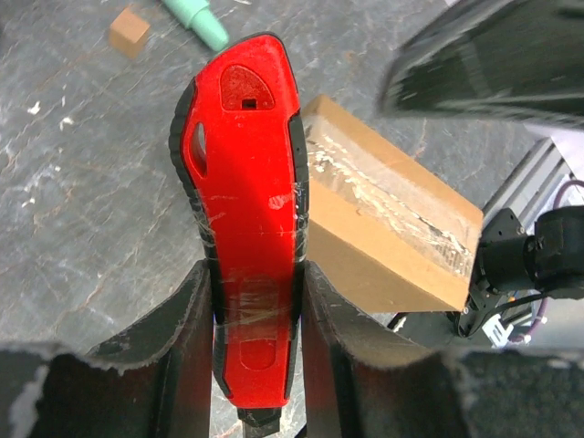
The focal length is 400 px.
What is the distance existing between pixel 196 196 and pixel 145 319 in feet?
0.135

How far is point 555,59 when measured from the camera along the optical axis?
82mm

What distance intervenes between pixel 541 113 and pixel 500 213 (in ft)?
1.706

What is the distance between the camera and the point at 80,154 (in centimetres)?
30.7

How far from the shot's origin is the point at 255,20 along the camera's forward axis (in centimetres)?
43.0

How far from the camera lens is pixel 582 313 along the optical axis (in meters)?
0.605

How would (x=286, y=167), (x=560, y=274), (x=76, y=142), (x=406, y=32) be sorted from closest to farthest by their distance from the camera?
1. (x=286, y=167)
2. (x=76, y=142)
3. (x=560, y=274)
4. (x=406, y=32)

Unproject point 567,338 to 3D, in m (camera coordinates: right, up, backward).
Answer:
(0.382, -0.168, -0.573)

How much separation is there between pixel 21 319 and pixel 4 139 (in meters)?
0.136

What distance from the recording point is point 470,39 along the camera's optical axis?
0.252 feet

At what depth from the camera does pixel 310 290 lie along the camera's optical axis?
11.5 cm

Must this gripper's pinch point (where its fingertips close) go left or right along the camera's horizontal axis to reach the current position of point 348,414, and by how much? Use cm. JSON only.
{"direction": "right", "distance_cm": 2.3}

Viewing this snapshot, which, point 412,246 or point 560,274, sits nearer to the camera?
point 412,246

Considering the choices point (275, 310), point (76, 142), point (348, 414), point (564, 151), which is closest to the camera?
point (348, 414)

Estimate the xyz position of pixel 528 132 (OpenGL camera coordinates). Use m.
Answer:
(0.379, 0.139, -0.659)

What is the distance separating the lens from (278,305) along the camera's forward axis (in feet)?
0.443

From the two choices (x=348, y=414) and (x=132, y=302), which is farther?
(x=132, y=302)

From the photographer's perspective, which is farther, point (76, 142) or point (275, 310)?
point (76, 142)

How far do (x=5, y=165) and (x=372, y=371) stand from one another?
0.323 metres

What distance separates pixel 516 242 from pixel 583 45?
17.46 inches

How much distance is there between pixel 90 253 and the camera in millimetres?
295

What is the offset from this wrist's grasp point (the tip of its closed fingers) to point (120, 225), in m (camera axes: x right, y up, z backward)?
(-0.127, 0.013, -0.162)

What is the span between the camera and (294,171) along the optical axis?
11.5 centimetres

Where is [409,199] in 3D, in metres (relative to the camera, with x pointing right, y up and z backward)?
(0.088, 0.015, -0.306)

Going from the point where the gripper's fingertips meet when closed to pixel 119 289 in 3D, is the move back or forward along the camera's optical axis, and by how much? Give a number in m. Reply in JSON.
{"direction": "forward", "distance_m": 0.151}

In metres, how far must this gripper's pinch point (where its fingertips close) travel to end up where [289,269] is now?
0.024

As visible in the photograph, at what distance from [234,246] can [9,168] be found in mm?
253
